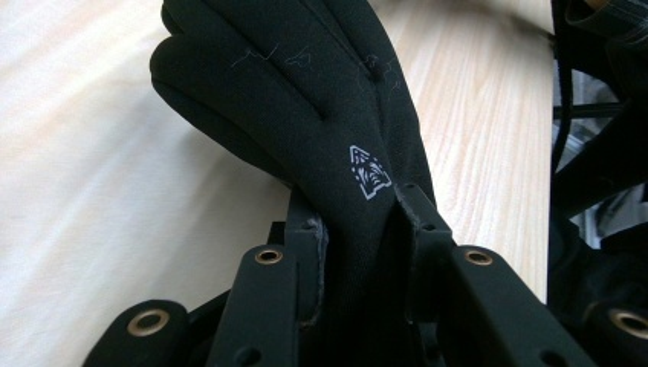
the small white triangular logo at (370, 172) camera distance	9 cm
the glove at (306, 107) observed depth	9 cm
